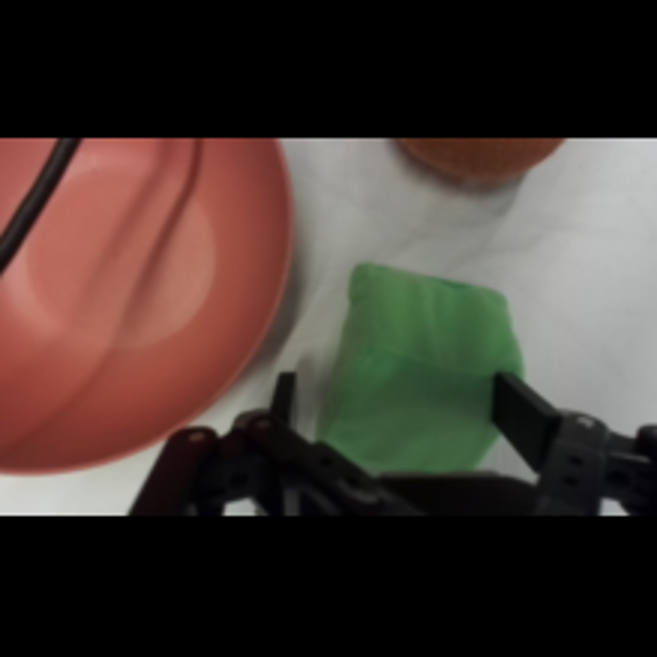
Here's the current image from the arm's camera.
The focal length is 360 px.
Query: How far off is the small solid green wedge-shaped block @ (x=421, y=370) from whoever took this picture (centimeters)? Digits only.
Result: 14
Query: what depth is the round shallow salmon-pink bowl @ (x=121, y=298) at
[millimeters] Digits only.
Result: 181
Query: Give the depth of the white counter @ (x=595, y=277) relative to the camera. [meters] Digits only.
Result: 0.20
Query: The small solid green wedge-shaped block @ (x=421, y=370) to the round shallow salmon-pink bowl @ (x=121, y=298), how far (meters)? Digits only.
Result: 0.15
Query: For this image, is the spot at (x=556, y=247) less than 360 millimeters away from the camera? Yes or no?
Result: Yes.
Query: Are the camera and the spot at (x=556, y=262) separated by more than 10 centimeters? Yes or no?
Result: Yes.
